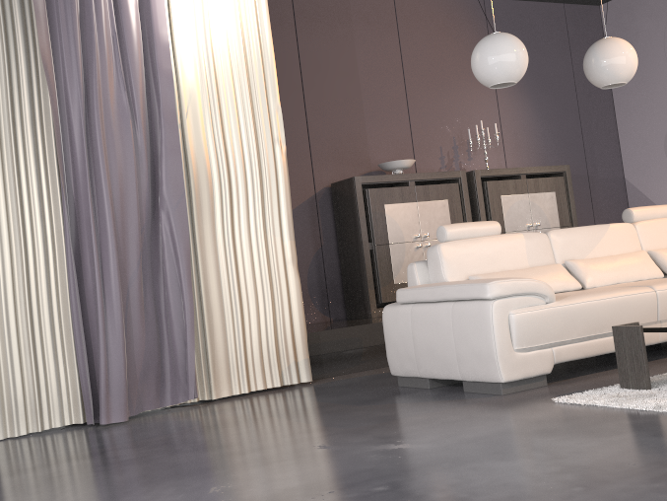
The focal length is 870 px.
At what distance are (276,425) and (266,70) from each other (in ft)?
8.03

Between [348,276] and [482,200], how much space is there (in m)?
1.33

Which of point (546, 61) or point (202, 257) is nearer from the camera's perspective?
point (202, 257)

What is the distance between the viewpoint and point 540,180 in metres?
7.54

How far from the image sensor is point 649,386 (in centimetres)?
371

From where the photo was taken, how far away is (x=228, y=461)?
327cm

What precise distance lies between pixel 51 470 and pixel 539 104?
604 centimetres

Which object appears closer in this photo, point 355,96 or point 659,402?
point 659,402

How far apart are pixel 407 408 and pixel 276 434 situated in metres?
0.65

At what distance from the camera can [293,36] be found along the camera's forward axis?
6911 mm

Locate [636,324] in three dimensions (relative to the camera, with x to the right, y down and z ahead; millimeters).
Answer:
(1325, 324, 3884)

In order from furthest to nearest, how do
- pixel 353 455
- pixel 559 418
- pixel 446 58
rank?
pixel 446 58 → pixel 559 418 → pixel 353 455

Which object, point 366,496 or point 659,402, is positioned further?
point 659,402

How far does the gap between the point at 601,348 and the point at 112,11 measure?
3177mm

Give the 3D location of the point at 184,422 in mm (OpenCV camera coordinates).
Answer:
(-747, 861, 4381)

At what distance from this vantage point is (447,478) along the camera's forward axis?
8.63 ft

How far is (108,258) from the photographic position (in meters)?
4.65

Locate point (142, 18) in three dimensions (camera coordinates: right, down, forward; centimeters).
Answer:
(-111, -134, 497)

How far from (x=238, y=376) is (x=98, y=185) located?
1.40 meters

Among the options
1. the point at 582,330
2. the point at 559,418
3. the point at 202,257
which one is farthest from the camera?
the point at 202,257

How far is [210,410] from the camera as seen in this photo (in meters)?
4.71

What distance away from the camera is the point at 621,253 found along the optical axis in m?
5.43

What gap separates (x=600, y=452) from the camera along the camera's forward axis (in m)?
2.75
